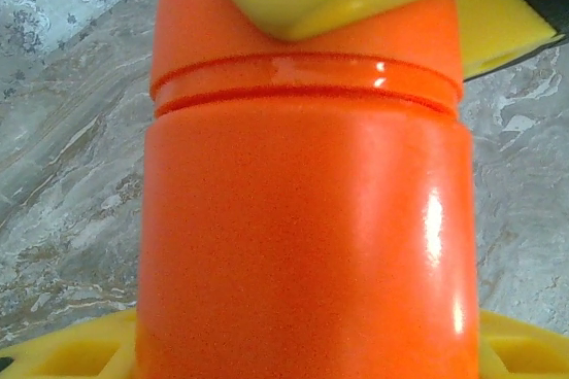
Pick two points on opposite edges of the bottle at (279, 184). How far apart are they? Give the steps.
Real size ≈ 4.8 cm
Opposite edges: (144, 184), (472, 184)
Size in the image = 472 − 144 = 328 px
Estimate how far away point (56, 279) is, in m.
0.316
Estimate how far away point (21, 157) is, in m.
0.387
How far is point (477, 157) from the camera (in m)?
0.389
